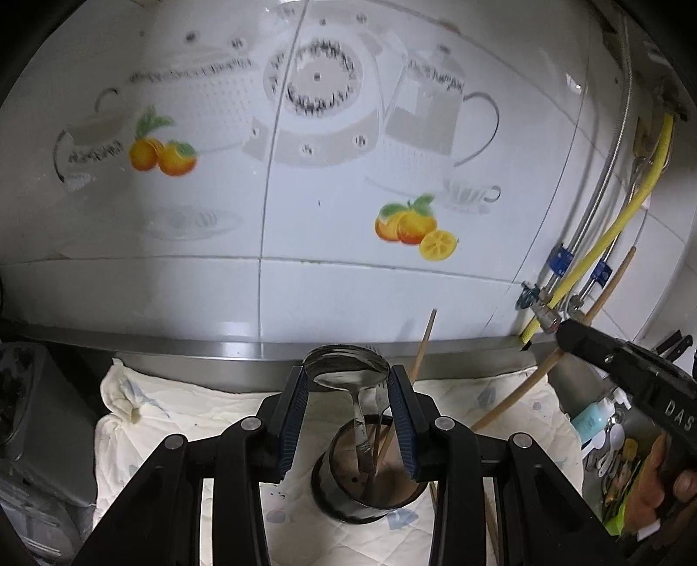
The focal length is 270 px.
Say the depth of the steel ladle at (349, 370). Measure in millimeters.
Roughly 129 mm.
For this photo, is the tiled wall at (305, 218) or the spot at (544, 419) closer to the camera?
Going with the tiled wall at (305, 218).
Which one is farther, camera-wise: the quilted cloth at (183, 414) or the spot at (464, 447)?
The quilted cloth at (183, 414), it's more distant.
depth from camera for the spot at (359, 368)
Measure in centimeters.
The depth is 13 cm.
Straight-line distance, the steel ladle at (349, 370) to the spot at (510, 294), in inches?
Around 13 in, point to point.
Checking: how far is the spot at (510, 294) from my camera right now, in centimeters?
Close to 35 cm.
